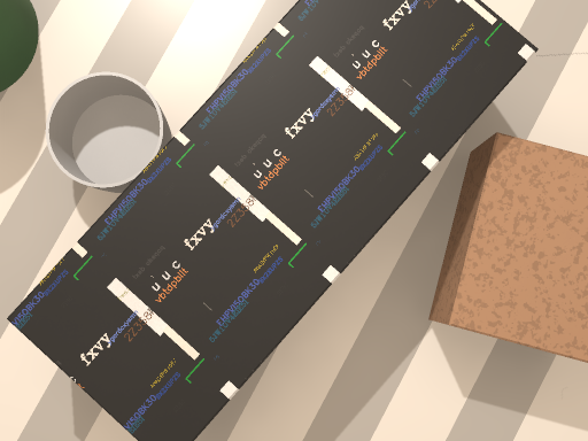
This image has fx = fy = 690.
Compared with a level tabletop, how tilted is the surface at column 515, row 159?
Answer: roughly 0 deg
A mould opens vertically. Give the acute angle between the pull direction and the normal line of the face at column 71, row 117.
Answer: roughly 86 deg
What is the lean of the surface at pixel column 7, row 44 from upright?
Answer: roughly 1 deg
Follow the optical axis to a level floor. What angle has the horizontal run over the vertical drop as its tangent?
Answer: roughly 5 deg
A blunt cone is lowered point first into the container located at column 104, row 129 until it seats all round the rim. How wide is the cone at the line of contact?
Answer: roughly 0.047m
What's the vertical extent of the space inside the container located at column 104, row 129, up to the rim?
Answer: roughly 0.027m
